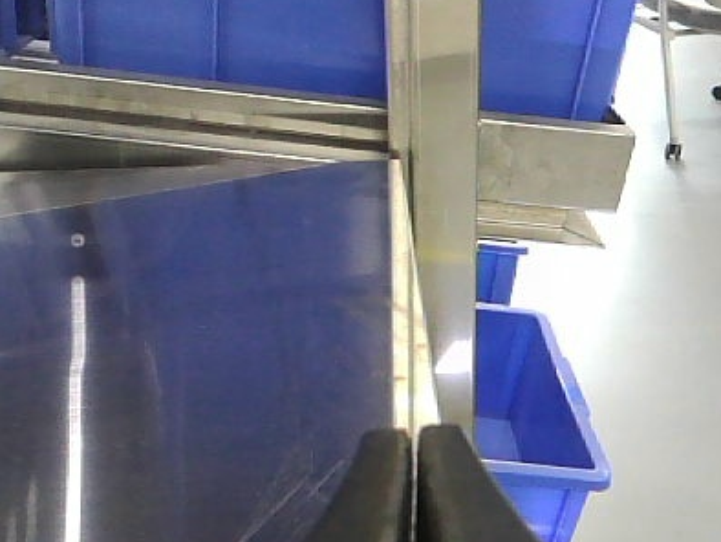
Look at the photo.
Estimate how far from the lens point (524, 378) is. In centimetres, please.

Maybe 128.2 cm.

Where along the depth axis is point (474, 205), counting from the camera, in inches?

Estimated at 26.3 in.

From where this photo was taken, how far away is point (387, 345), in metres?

It's 0.427 m away.

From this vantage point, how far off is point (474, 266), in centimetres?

68.7 cm from the camera.

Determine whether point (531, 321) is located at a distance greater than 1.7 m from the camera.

Nope

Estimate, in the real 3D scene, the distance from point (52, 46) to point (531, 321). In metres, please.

Somewhere around 0.774 m.

